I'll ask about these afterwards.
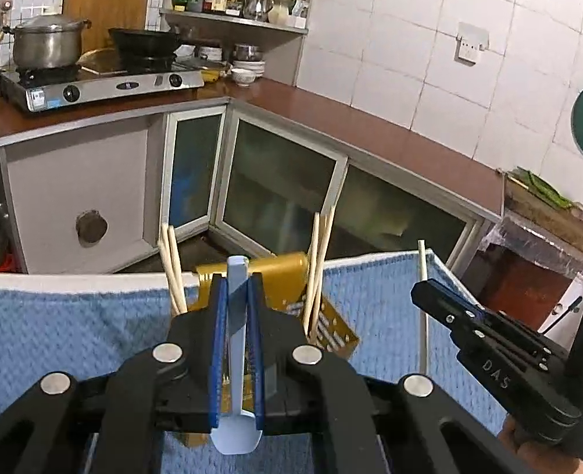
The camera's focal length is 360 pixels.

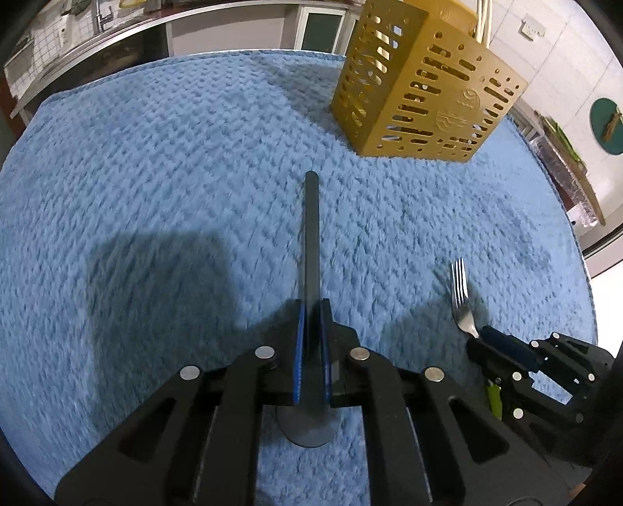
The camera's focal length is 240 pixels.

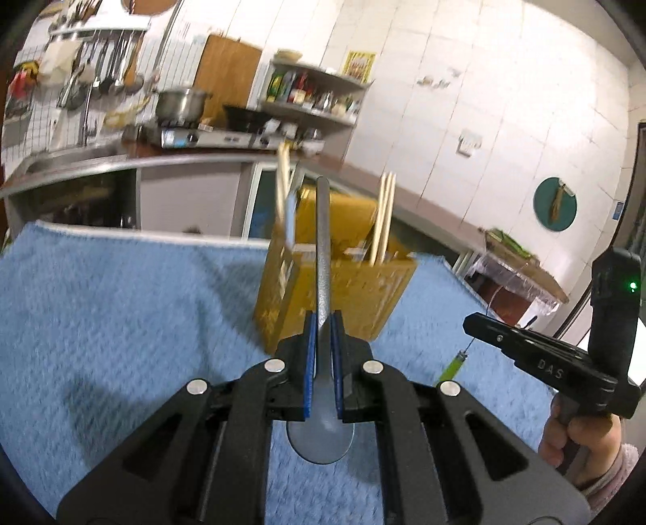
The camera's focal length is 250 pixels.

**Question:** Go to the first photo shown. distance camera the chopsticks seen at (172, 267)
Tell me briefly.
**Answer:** 10.6 inches, roughly.

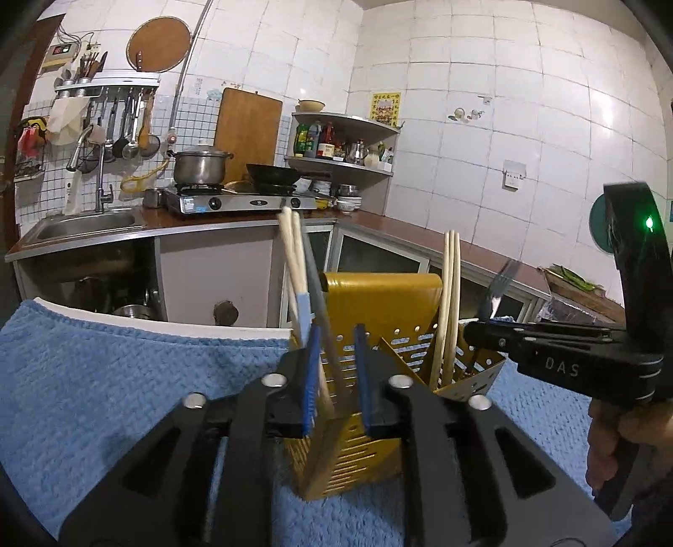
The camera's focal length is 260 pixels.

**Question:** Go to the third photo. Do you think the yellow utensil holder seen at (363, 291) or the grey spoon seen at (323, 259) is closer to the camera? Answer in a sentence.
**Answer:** I'd say the grey spoon.

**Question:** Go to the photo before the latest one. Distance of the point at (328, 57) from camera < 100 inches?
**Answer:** yep

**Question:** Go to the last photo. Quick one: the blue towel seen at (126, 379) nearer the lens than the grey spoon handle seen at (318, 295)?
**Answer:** nope

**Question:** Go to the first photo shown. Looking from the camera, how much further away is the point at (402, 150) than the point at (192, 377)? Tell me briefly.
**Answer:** Just about 47.3 inches.

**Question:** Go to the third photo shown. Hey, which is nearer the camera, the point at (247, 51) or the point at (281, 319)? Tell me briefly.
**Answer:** Should be the point at (281, 319).

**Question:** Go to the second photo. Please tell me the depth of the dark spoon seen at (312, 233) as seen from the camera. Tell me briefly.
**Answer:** Estimated at 5.6 inches.

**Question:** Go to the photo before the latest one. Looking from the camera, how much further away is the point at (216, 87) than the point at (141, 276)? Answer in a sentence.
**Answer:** The point at (216, 87) sits 35.8 inches further back.

